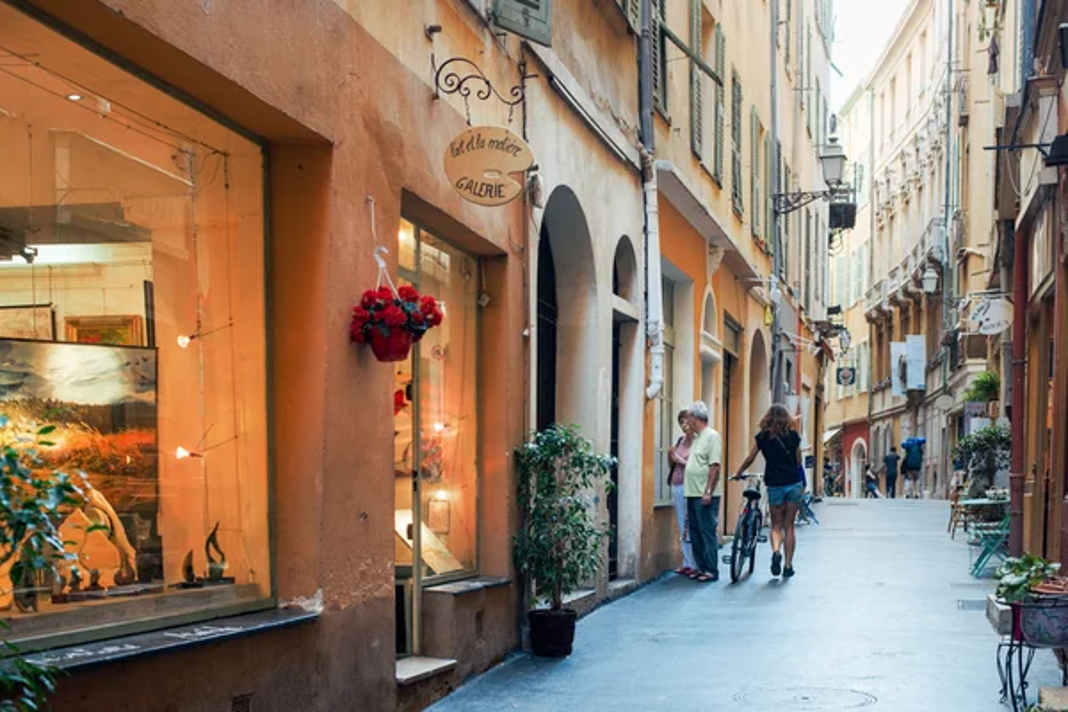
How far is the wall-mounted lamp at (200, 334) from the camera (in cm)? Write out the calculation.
Edges: (176, 341), (233, 325)
Real size ≈ 25.9 cm
Size in the image = √((233 - 176)² + (341 - 325)²) = 59 px
Focal length ≈ 1450 px
Distance from the camera = focal length × real size / size in the image = 1450 × 25.9 / 59 = 636.5 cm
